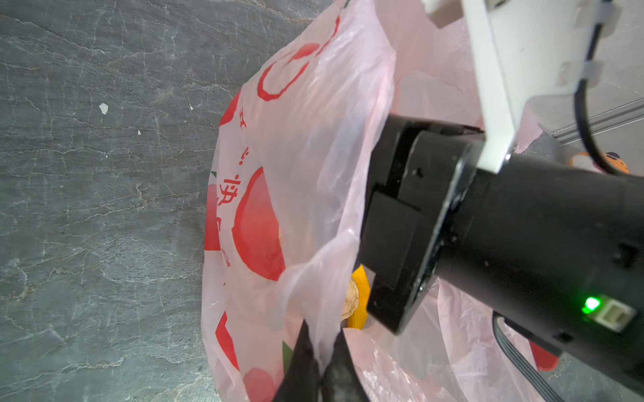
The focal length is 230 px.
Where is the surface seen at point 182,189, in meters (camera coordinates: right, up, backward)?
(-0.135, 0.005, -0.220)

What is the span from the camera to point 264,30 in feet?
0.990

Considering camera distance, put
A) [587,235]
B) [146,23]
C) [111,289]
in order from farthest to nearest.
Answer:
[146,23]
[111,289]
[587,235]

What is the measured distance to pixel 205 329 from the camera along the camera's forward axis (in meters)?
0.192

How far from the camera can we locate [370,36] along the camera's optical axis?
71 mm

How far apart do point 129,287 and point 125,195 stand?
7.5cm

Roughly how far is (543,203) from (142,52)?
1.094 ft

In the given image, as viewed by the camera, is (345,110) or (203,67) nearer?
(345,110)

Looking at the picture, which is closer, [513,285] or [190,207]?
[513,285]

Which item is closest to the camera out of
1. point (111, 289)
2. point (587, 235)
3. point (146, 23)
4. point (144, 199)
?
point (587, 235)

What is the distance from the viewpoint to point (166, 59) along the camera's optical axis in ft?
0.790

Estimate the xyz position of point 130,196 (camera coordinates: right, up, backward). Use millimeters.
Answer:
(-171, -1, -202)

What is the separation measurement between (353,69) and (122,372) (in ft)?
0.841

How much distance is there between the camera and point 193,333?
0.198 metres

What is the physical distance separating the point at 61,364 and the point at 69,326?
2.4 cm

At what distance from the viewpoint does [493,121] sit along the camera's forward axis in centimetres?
7.0

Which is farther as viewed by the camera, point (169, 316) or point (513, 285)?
point (169, 316)

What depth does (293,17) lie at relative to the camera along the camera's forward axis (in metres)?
0.329

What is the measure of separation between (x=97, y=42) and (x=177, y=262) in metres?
0.215

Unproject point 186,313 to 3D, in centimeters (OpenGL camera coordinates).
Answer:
(-11.9, -9.9, -19.9)

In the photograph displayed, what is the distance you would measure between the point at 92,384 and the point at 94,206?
0.126 meters

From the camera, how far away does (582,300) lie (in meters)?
0.064

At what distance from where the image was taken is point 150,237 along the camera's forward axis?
201 millimetres
